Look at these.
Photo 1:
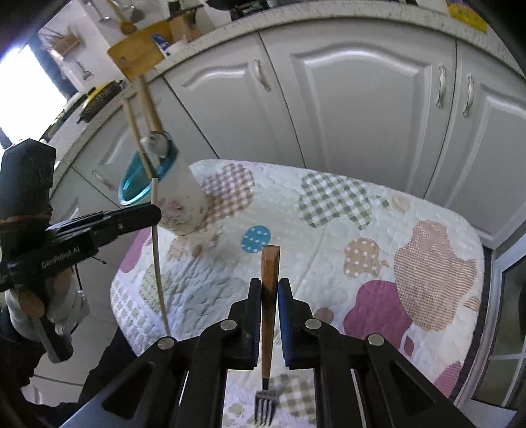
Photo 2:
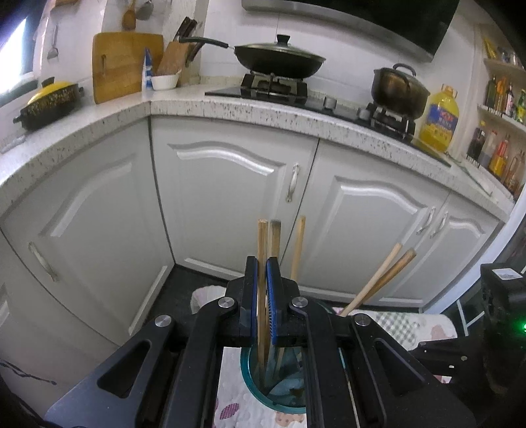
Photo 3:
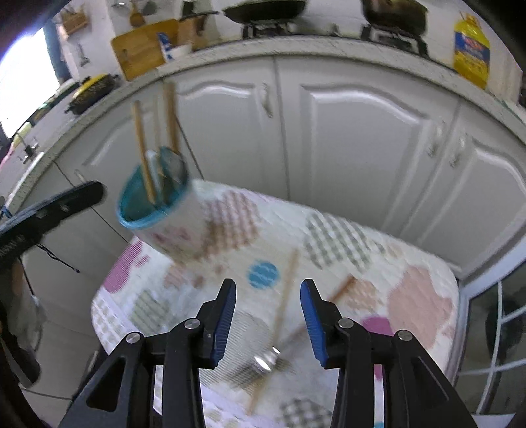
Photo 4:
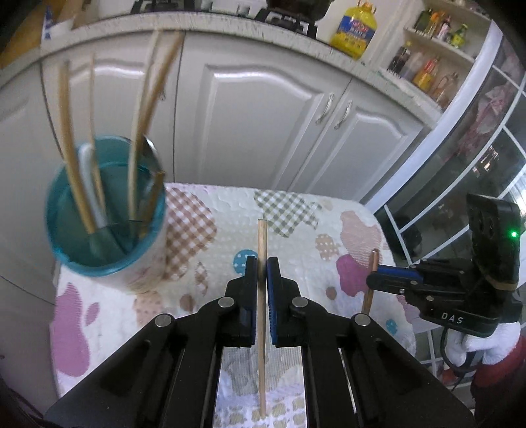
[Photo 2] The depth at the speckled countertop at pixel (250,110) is 38.7 centimetres.
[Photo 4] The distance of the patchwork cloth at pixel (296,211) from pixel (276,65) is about 35.9 centimetres.
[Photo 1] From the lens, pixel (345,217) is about 24.0 centimetres away.
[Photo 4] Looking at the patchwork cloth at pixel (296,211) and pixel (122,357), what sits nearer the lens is pixel (122,357).
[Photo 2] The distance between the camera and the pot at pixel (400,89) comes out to 44.0 centimetres.
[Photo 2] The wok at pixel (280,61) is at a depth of 48.2 centimetres.
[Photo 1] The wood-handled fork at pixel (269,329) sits 12.2 centimetres from the camera.
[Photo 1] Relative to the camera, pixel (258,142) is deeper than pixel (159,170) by 47.7 centimetres.
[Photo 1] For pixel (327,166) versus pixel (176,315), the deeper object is pixel (327,166).
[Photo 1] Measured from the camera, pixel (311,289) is 21.6 centimetres away.
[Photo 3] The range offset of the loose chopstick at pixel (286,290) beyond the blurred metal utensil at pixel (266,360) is 5.0 centimetres.
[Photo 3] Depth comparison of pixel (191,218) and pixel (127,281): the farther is pixel (127,281).
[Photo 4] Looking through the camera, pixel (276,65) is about 39.1 centimetres away.
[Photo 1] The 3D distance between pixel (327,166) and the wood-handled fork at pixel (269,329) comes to 64.0 centimetres.
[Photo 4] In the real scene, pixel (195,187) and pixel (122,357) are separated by 28.9 centimetres, point to point.
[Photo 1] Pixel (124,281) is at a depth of 33.2 centimetres.
